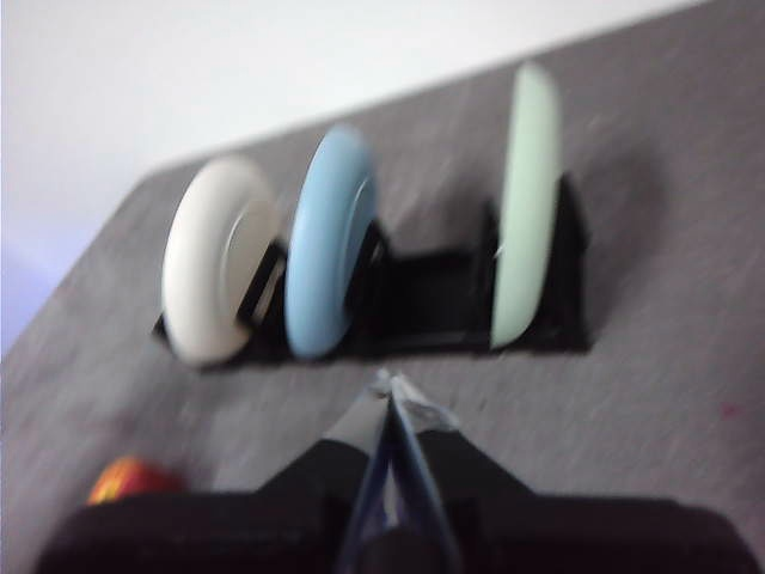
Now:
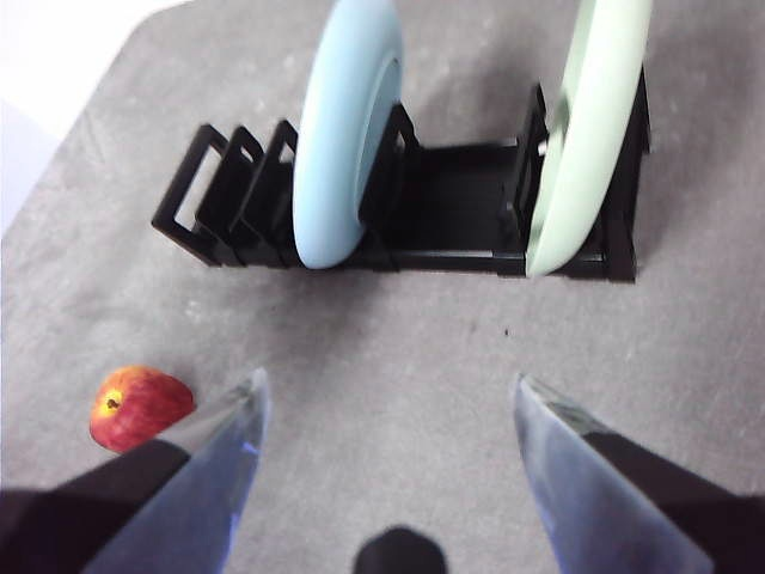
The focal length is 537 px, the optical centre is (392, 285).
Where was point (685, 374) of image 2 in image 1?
[641, 427]
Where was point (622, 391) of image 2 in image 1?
[589, 447]
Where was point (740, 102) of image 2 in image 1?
[657, 207]
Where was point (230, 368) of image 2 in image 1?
[221, 464]
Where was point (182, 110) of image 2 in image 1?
hidden
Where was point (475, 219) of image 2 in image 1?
[448, 312]
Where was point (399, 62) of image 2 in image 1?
[378, 185]
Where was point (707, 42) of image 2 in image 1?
[625, 165]
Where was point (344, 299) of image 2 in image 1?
[333, 390]
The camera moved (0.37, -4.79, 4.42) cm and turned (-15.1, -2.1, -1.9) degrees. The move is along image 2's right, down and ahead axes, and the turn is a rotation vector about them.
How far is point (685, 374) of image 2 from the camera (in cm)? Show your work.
Same point in image 1: (641, 427)
Lens distortion: small
With the camera's turn undone = (641, 427) rotated by (15.1, 2.1, 1.9) degrees = (654, 292)
Parallax in y = 292 − 374 = -82 px
Pixels from centre = 292 − 285 = 7 px
Depth = (focal length × move down − pixels from centre × move ahead) / parallax = (537 × (-4.79) − 7 × 4.42) / (-82) = (-2572.23 − 30.94) / (-82) = -2603.17 / (-82) = 31.7 cm
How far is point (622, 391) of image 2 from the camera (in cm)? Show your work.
Same point in image 1: (589, 447)
Lens distortion: small
With the camera's turn undone = (589, 447) rotated by (15.1, 2.1, 1.9) degrees = (599, 308)
Parallax in y = 308 − 391 = -83 px
Pixels from centre = 308 − 285 = 23 px
Depth = (focal length × move down − pixels from centre × move ahead) / parallax = (537 × (-4.79) − 23 × 4.42) / (-83) = (-2572.23 − 101.66) / (-83) = -2673.89 / (-83) = 32.2 cm
